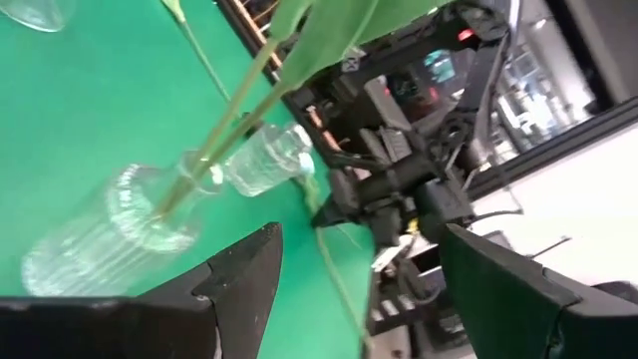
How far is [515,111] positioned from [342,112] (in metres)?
3.23

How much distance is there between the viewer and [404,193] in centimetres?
46.0

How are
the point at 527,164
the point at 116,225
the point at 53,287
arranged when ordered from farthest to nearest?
1. the point at 527,164
2. the point at 53,287
3. the point at 116,225

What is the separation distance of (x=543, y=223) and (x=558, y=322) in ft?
10.76

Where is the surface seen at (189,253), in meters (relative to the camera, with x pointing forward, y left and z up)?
(0.307, 0.126, -0.068)

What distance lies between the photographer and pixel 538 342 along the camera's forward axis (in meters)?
0.06

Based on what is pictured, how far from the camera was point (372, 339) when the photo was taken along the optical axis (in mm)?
515

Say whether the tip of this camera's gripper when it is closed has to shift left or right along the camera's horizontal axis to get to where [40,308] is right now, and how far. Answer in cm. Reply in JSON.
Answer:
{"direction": "left", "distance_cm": 4.0}

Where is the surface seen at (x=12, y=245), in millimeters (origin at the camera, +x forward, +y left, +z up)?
(205, 198, -41)

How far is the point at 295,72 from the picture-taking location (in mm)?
130

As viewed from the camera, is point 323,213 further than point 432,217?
Yes

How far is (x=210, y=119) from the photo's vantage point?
448 millimetres

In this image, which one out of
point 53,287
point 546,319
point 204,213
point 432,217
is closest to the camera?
point 546,319

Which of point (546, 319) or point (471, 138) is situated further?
point (471, 138)

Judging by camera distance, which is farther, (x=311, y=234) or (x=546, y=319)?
(x=311, y=234)

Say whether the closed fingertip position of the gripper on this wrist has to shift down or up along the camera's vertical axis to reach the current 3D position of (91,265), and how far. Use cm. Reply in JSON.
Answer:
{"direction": "down", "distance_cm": 2.7}

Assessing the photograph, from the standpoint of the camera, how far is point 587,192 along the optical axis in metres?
2.58

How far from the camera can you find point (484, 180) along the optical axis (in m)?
0.69

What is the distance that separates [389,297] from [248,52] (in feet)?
2.17

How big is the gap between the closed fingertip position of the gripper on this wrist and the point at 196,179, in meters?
0.09

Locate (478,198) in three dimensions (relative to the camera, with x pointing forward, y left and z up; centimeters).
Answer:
(69.7, -34.0, -3.6)

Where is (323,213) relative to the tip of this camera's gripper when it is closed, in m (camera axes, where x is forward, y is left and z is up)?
(0.408, 0.008, -0.031)

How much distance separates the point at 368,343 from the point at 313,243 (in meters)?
0.17

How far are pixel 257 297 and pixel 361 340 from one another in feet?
1.49

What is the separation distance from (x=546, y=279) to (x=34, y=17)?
40.7 cm

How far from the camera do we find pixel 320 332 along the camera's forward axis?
40.8 centimetres

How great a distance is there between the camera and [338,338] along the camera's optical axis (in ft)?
1.43
